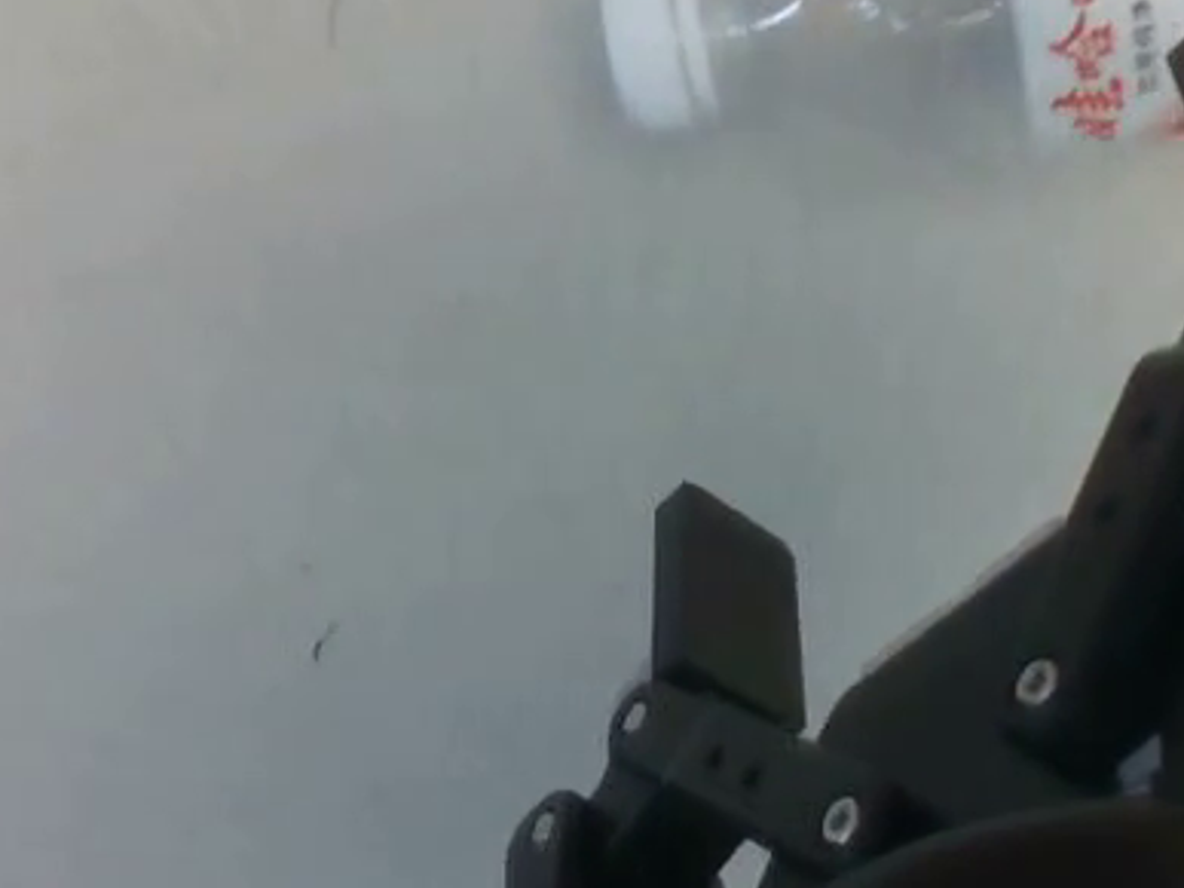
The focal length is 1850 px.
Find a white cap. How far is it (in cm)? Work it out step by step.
Location: (653, 10)
Endpoints: (606, 47), (703, 33)
Size in the image = √((703 - 606)² + (47 - 33)²) = 98 px
Physical size ≈ 1.8 cm
Depth = focal length × physical size / size in the image = 1850 × 1.8 / 98 = 34.0 cm
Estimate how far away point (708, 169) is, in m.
0.397
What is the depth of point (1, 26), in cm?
38.2
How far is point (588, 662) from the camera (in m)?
0.489
